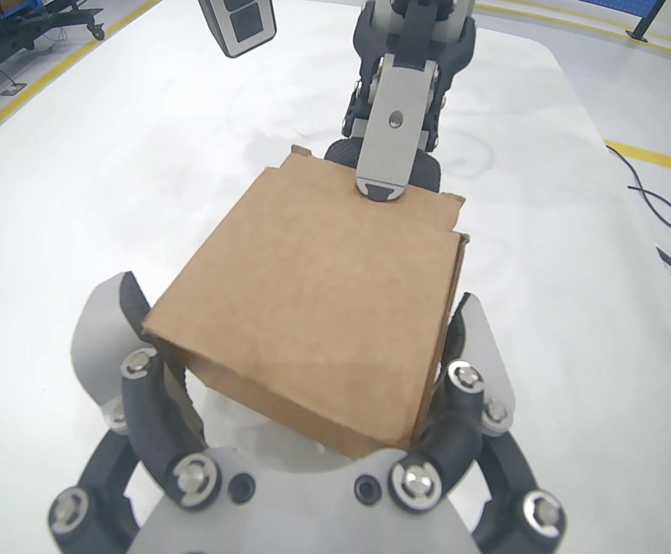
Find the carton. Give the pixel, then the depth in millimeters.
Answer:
(312, 296), 94 millimeters

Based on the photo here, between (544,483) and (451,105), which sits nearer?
(544,483)

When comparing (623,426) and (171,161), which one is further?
(171,161)

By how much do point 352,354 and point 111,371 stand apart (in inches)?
2.59

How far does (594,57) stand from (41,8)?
3.762 meters

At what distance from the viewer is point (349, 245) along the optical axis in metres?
0.106

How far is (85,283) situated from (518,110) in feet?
1.399

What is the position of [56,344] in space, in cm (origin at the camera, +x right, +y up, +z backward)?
(-15.7, -3.8, -14.6)

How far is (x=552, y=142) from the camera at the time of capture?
0.299 metres

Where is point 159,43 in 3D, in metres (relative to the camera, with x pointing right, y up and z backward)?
(-0.219, 0.294, -0.338)

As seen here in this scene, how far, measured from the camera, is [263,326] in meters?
0.086

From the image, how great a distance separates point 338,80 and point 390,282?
30.7cm

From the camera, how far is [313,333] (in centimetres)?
8.7

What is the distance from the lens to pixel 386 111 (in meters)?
0.118

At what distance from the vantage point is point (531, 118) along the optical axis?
31.8cm

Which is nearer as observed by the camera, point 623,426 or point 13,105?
point 623,426

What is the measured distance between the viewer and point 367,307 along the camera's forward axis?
93mm

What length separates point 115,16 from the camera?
6.240 ft
